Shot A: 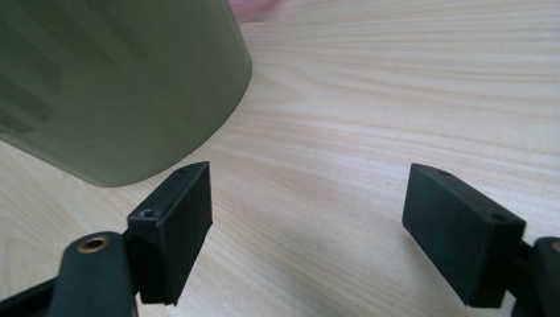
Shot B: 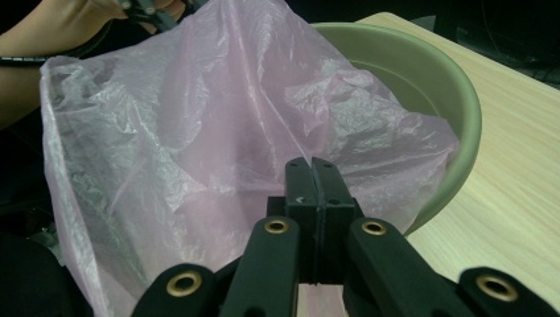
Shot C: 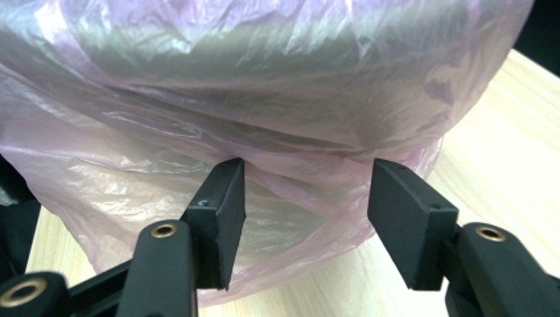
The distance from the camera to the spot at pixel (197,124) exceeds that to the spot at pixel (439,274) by 27 mm.
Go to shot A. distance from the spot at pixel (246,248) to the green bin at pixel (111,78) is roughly 99 mm
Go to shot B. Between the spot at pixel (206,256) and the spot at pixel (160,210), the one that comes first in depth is the spot at pixel (206,256).
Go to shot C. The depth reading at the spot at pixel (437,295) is 209 mm.
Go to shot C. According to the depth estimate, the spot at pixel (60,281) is 54 mm from the camera.
